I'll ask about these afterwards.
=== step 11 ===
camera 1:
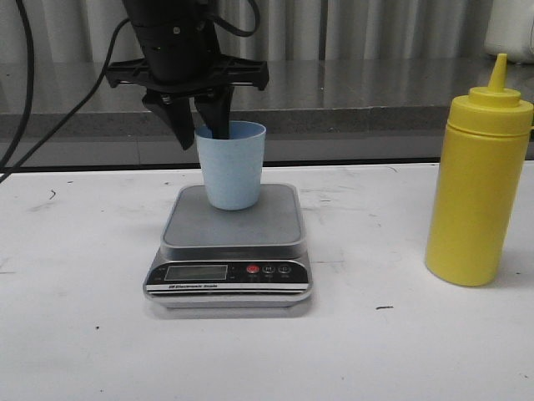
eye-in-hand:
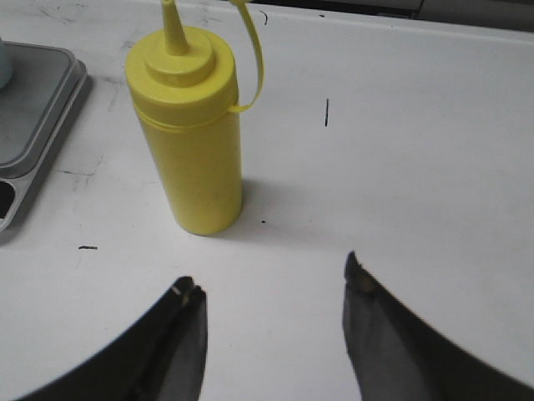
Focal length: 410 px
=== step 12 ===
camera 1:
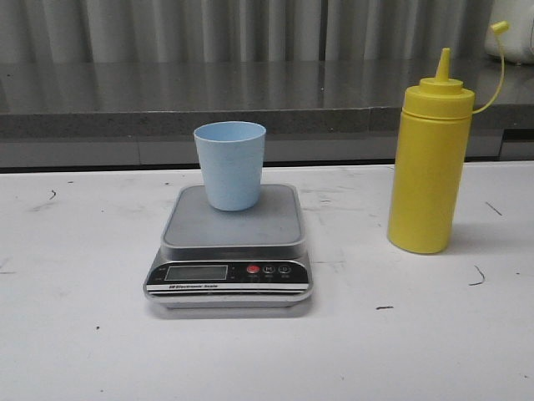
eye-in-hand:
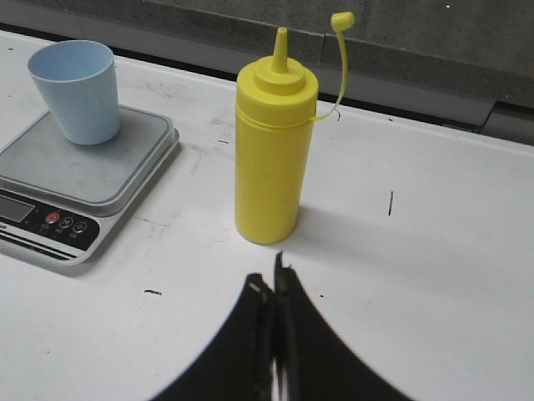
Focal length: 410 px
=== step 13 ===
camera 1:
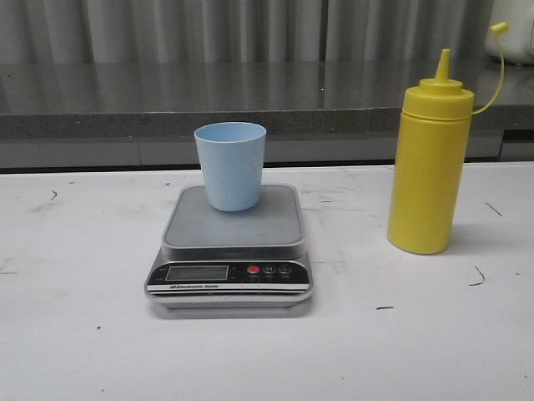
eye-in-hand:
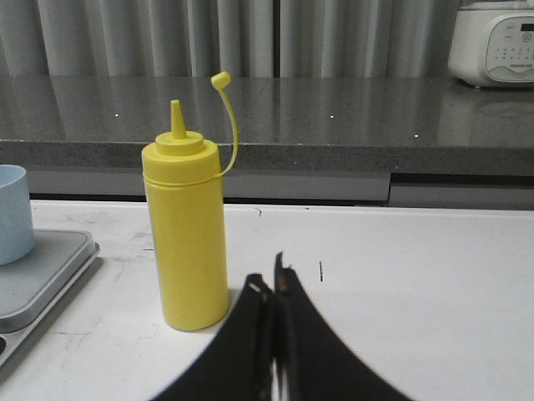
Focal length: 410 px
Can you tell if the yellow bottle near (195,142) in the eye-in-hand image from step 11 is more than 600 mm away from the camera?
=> nope
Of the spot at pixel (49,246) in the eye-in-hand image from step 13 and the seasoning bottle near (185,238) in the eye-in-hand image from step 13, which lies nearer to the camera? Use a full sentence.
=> Looking at the spot at pixel (49,246) in the eye-in-hand image from step 13 and the seasoning bottle near (185,238) in the eye-in-hand image from step 13, what sits nearer the lens is the seasoning bottle near (185,238) in the eye-in-hand image from step 13.
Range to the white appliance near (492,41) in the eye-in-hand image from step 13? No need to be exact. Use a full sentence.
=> From the lens, the white appliance near (492,41) in the eye-in-hand image from step 13 is about 811 mm away.
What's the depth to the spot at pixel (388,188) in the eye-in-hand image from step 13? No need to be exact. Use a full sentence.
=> In camera coordinates, the spot at pixel (388,188) in the eye-in-hand image from step 13 has a depth of 598 mm.
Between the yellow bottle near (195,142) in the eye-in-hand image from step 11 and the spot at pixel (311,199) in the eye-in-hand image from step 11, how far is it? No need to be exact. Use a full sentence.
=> distance from the spot at pixel (311,199) in the eye-in-hand image from step 11 to the yellow bottle near (195,142) in the eye-in-hand image from step 11 is roughly 164 mm
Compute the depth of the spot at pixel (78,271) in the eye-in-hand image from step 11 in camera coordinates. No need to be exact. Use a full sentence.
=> The distance between the lens and the spot at pixel (78,271) in the eye-in-hand image from step 11 is 333 mm.
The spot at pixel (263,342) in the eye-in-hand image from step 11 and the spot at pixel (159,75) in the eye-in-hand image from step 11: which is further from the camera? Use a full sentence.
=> When the spot at pixel (263,342) in the eye-in-hand image from step 11 and the spot at pixel (159,75) in the eye-in-hand image from step 11 are compared by camera distance, the farther is the spot at pixel (263,342) in the eye-in-hand image from step 11.
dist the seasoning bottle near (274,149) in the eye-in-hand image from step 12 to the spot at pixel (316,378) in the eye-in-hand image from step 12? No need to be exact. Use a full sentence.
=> The seasoning bottle near (274,149) in the eye-in-hand image from step 12 and the spot at pixel (316,378) in the eye-in-hand image from step 12 sit about 253 mm from each other.
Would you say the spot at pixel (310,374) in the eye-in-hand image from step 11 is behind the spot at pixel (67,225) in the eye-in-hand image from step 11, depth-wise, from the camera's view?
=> nope
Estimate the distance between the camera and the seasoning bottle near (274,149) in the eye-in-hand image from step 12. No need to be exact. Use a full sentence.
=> The depth of the seasoning bottle near (274,149) in the eye-in-hand image from step 12 is 311 mm.
